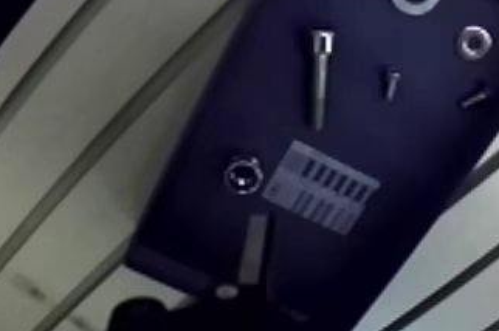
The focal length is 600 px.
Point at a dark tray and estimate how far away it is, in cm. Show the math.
Location: (364, 178)
Edges: (221, 62), (447, 199)
Size in pixels = √((447 - 221)² + (199 - 62)²) = 264 px
Real size ≈ 12.9 cm
Depth = focal length · real size / size in pixels = 600 · 12.9 / 264 = 29.3 cm
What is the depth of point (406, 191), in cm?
30.5
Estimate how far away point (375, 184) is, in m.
0.302
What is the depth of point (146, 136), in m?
0.292
